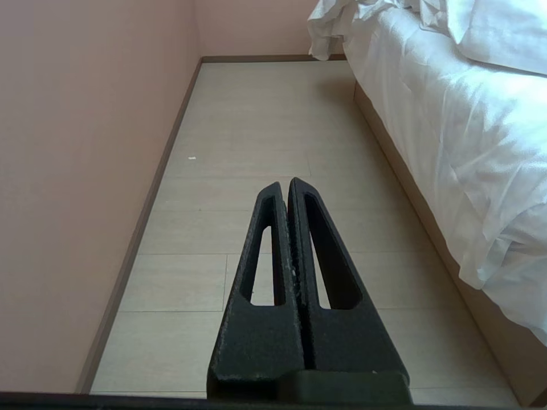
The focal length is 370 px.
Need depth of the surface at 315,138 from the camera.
134.6 cm
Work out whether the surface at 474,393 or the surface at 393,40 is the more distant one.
the surface at 393,40
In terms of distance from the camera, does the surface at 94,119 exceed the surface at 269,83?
no
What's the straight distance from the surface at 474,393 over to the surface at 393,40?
75.2 cm
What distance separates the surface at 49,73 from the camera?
52.8 cm
